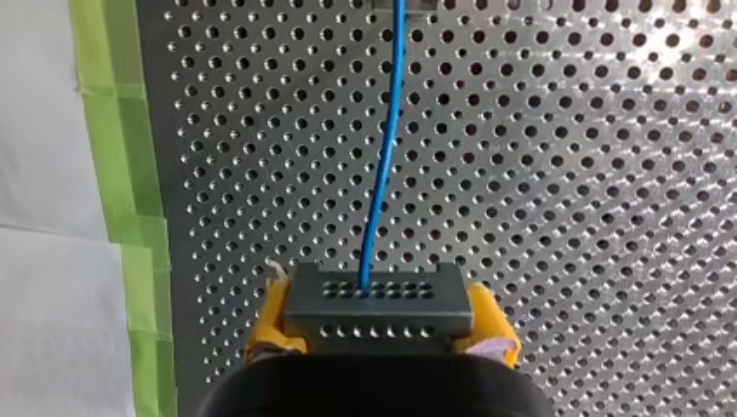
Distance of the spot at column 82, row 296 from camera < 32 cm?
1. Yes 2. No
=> 2.
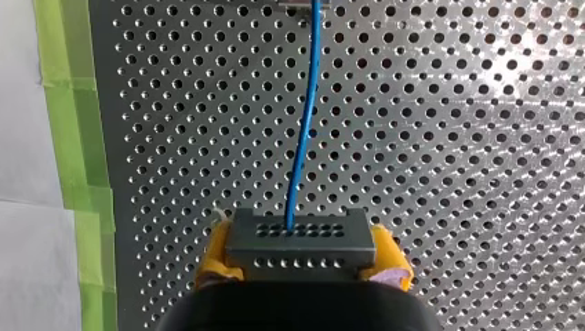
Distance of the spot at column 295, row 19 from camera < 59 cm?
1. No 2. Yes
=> 2.
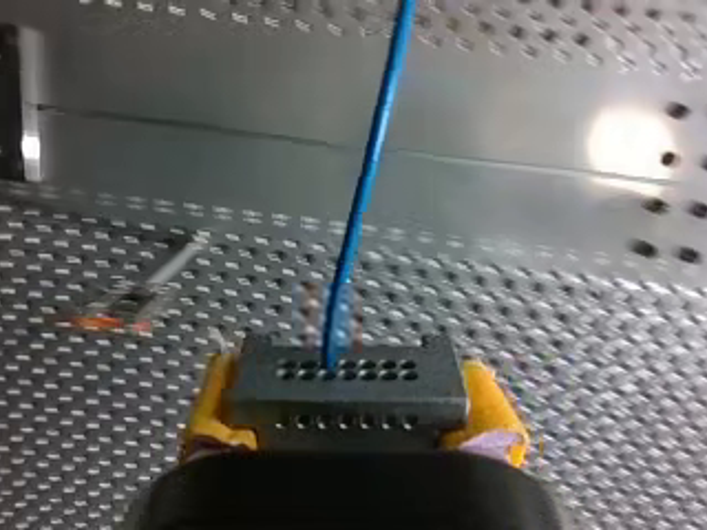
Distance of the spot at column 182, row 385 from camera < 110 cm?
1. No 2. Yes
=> 2.
